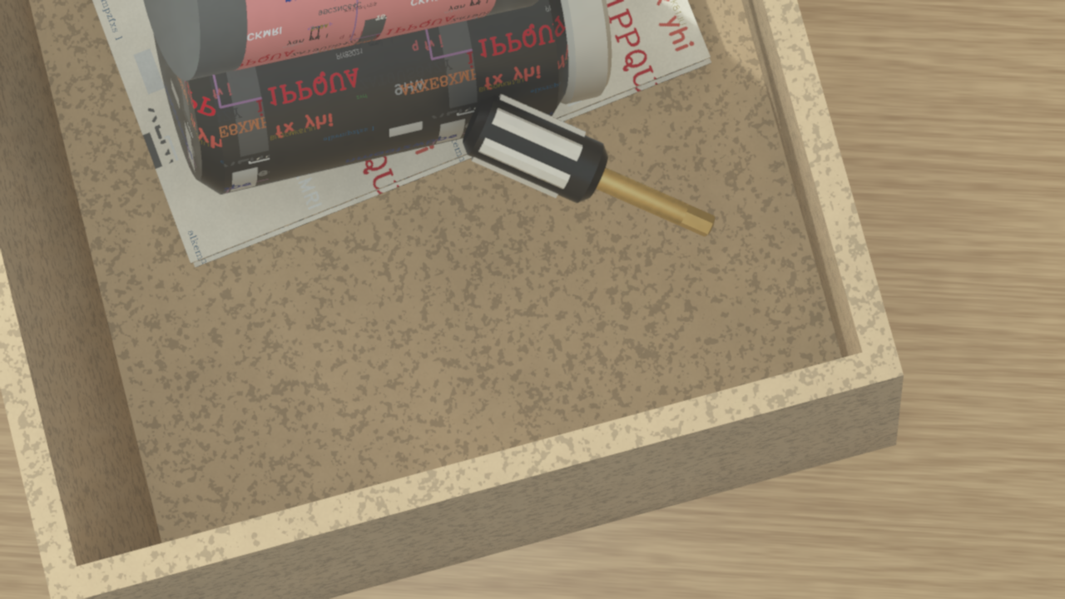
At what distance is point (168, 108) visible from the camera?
1267 mm

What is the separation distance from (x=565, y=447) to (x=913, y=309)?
0.693 feet

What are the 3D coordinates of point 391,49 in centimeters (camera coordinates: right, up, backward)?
(-4.5, 8.0, -117.2)

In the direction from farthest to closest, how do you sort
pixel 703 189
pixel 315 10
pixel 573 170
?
pixel 703 189 > pixel 573 170 > pixel 315 10

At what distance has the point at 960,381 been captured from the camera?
1241 mm

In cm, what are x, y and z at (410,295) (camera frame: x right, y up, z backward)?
(-4.2, 0.1, -125.9)

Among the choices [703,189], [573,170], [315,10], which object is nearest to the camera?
[315,10]

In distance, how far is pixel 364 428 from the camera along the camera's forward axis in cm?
125.3

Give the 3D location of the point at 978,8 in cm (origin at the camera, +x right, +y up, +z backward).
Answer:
(15.3, 10.0, -126.1)

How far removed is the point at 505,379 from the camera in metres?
1.252

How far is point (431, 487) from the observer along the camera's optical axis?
1.079 metres

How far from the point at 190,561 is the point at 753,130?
284 mm

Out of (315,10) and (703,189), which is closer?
(315,10)

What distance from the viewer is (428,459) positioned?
125.0 cm

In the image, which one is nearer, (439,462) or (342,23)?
(342,23)

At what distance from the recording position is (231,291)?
1.265 m

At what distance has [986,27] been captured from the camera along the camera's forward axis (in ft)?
4.134

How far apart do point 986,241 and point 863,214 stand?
0.043m

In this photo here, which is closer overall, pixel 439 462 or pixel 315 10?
pixel 315 10

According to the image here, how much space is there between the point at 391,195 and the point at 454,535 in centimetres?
15.1

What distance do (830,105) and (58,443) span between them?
0.309 m

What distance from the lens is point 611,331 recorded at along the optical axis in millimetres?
1251

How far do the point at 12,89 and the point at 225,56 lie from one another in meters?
0.125
